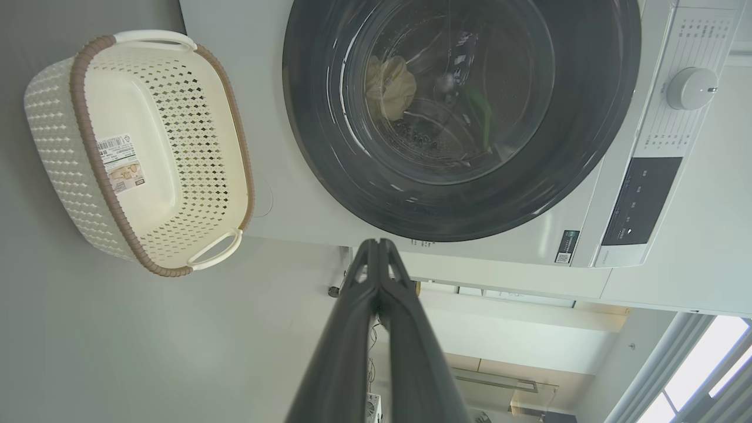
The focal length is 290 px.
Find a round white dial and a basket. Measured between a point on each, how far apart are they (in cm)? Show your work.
Round white dial: pixel (693, 86), depth ≈ 34.4 cm
Basket: pixel (134, 121), depth ≈ 40.8 cm
Offset across the image ≈ 76.6 cm
Depth offset = 40.8 − 34.4 = 6.4 cm
Distance = √(offset across the image² + depth offset²) = √(76.6² + 6.4²) = 76.9 cm
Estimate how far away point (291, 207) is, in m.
0.557
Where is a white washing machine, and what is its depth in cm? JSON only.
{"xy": [473, 128], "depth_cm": 45.5}
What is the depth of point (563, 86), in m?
0.388
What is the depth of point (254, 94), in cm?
48.1
